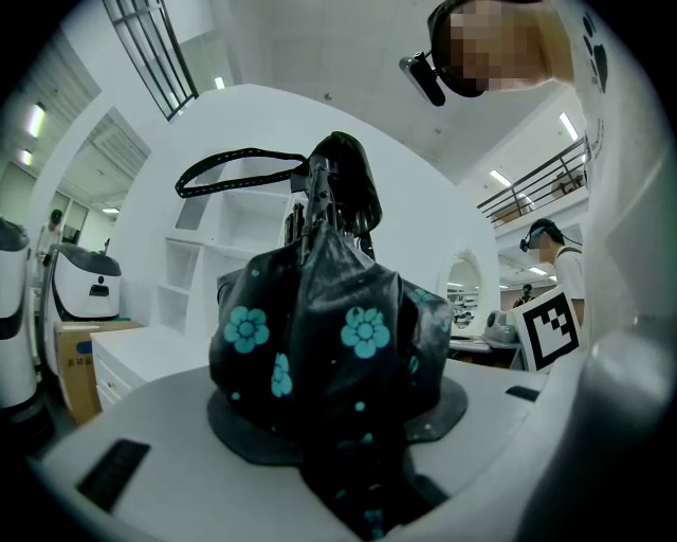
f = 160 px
Which one is less deep in the scene, the spot at pixel column 215, row 241 or the spot at pixel column 474, row 301?
=> spot at pixel column 215, row 241
The spot at pixel column 198, row 239 and the spot at pixel column 252, row 200: which is further from the camera?
=> spot at pixel column 252, row 200
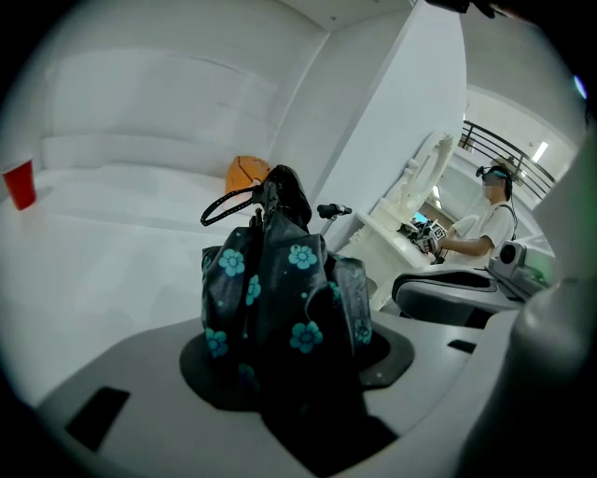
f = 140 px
Which one is less deep in the scene, the spot at pixel column 378, row 199 or the spot at pixel column 301, row 175?
=> spot at pixel column 301, row 175
The spot at pixel column 312, row 127 and the spot at pixel column 197, row 246: which is further from the camera?
=> spot at pixel column 312, row 127
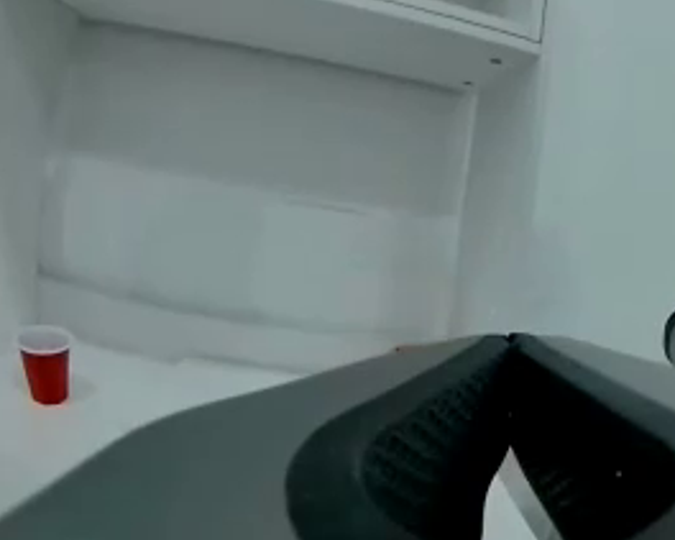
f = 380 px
The spot at pixel column 203, row 336 and the spot at pixel column 366, row 34: which is further from the camera?
=> spot at pixel column 203, row 336
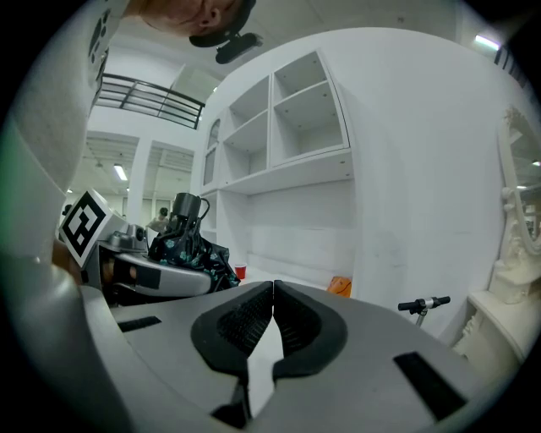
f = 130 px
The spot at pixel column 365, row 176 and the spot at pixel column 228, row 139: which is further from the camera?
=> spot at pixel column 228, row 139
